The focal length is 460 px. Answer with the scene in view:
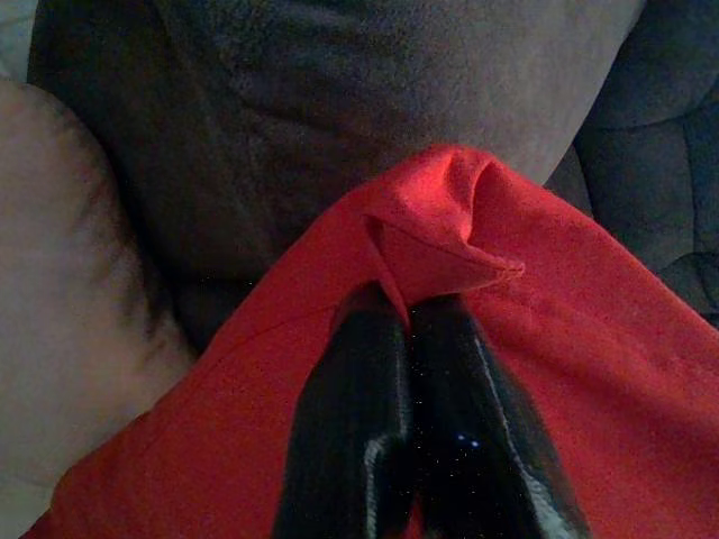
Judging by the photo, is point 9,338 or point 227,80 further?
point 9,338

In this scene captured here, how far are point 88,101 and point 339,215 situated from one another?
29.1 centimetres

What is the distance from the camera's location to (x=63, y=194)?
0.980 feet

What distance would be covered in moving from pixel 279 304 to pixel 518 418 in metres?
0.08

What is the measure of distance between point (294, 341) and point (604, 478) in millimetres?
76

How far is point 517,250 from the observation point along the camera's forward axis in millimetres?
108

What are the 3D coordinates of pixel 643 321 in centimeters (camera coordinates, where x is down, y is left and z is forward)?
(1.3, -6.5, 10.6)

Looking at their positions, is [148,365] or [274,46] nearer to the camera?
[274,46]

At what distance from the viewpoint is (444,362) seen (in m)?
0.07

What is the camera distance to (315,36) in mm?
133

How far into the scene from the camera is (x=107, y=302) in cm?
31.9

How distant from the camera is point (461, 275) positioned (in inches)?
3.02

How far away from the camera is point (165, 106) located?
25.6cm

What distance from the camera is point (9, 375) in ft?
1.03

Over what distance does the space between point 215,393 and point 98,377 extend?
0.24 metres

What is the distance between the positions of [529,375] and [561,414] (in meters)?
0.01

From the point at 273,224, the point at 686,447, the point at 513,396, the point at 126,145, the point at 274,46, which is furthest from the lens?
the point at 126,145

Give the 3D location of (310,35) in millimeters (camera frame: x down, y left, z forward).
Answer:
(-68, 16, 133)

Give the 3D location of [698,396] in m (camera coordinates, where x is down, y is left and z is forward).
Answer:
(0.028, -0.072, 0.098)

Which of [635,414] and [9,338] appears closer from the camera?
[635,414]

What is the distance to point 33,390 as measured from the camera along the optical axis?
0.32 metres

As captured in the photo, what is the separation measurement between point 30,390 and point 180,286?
0.12 m

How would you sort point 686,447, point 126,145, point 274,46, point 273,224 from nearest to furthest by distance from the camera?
1. point 686,447
2. point 274,46
3. point 273,224
4. point 126,145
